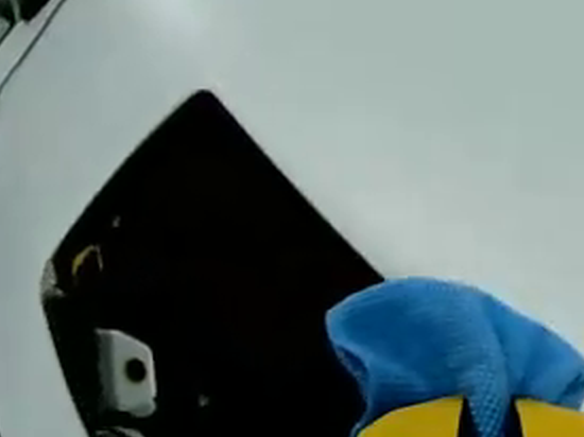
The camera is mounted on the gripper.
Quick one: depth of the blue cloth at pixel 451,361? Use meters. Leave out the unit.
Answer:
0.111
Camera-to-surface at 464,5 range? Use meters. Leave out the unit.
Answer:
0.196
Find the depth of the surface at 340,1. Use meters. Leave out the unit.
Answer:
0.236
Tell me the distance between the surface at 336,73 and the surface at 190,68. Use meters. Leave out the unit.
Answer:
0.107
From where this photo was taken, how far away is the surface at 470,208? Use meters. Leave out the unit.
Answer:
0.152
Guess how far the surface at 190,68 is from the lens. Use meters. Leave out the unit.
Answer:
0.268
